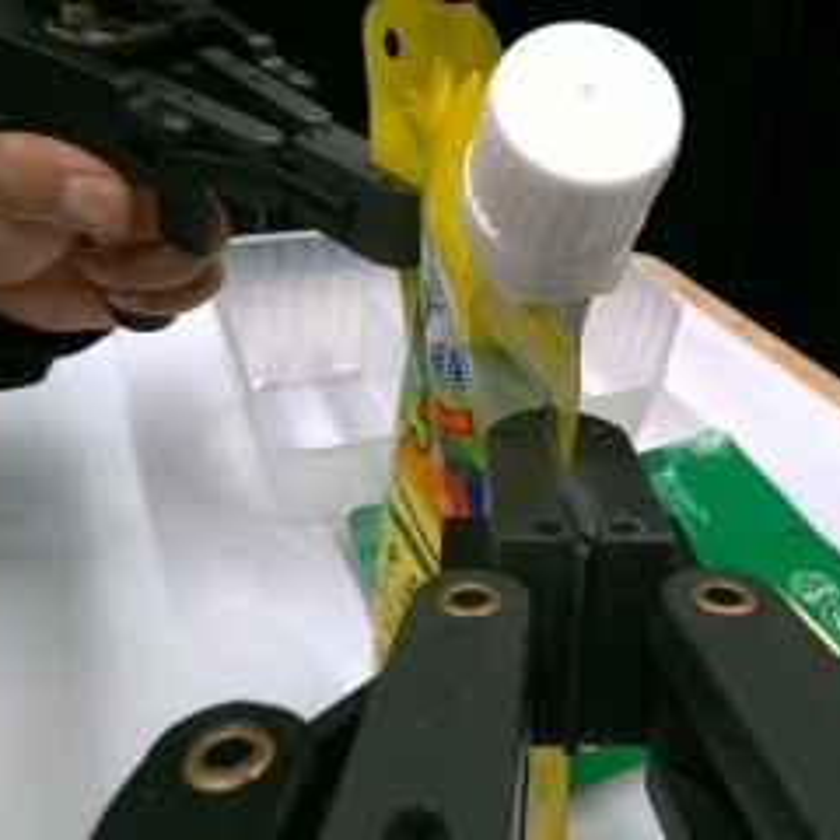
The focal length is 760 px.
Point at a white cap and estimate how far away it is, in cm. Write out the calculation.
Location: (572, 152)
Edge pixels: (472, 137), (657, 192)
Size in pixels = √((657 - 472)² + (192 - 137)²) = 193 px
Physical size ≈ 2.1 cm
Depth = focal length · physical size / size in pixels = 760 · 2.1 / 193 = 8.3 cm
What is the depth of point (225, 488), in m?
0.386
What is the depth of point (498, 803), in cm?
4.6
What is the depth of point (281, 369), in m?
0.463
